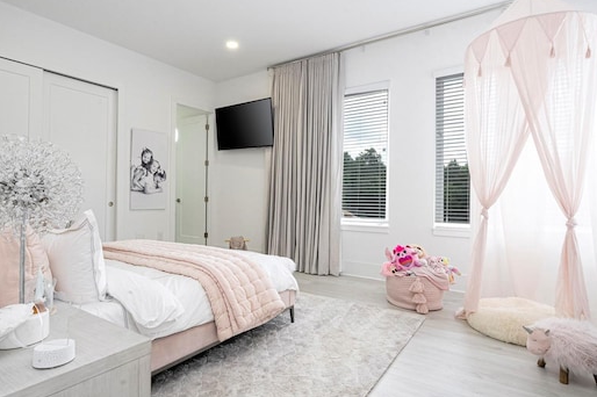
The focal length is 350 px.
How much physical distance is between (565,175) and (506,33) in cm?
115

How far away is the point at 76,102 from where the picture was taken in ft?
12.9

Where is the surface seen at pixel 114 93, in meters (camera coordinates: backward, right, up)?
(-4.33, -2.39, 1.36)

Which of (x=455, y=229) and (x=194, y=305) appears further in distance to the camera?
(x=455, y=229)

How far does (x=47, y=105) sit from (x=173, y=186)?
1881 millimetres

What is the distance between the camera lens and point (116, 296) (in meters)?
1.67

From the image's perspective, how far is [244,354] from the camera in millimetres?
2216

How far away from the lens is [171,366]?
1.82 m

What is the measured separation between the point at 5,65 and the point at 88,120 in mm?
940

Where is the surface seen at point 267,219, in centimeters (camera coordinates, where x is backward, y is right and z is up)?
(-518, -47, -32)

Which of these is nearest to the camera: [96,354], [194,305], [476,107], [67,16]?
[96,354]

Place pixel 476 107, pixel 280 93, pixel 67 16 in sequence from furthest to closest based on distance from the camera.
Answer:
pixel 280 93
pixel 67 16
pixel 476 107

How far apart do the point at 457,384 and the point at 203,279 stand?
5.05ft

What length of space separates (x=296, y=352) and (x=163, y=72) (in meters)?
4.32

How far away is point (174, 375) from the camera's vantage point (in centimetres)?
194

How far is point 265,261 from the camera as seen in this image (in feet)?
8.67

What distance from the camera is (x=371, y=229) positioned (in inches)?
175

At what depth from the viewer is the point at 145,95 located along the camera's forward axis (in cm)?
467

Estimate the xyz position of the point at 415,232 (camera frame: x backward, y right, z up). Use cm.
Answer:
(-414, 134, -40)

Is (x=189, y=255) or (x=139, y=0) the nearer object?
(x=189, y=255)

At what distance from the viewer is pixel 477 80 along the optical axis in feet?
9.76

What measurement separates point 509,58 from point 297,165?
8.94 feet

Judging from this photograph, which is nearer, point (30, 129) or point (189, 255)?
point (189, 255)
